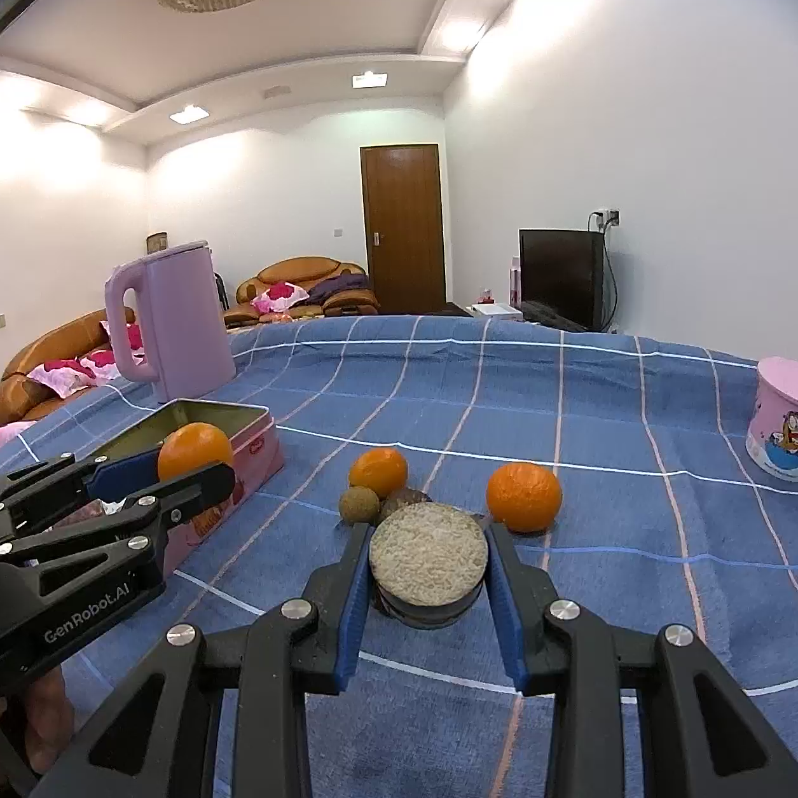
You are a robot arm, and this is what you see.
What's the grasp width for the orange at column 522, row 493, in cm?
approx. 4.5 cm

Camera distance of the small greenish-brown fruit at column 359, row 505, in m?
approx. 0.236 m

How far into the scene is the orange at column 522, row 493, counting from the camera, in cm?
approx. 21.9 cm

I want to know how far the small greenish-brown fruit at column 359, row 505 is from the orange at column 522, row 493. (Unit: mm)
approx. 98 mm

